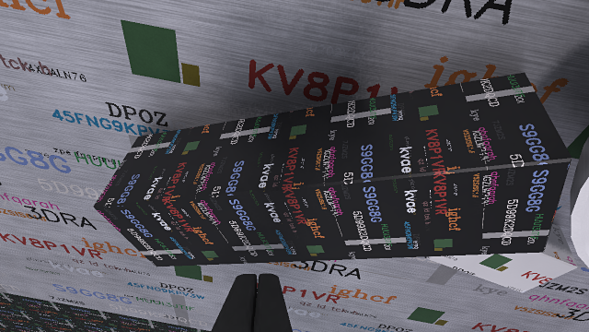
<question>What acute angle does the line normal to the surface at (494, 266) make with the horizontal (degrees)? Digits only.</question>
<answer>90</answer>
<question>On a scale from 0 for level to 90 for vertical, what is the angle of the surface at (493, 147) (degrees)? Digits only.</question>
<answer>90</answer>
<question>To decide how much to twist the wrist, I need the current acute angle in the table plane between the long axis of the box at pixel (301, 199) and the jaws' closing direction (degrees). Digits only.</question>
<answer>18</answer>
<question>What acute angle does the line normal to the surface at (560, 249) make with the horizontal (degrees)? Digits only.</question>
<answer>0</answer>
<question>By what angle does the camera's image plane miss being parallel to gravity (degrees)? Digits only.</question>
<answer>44</answer>
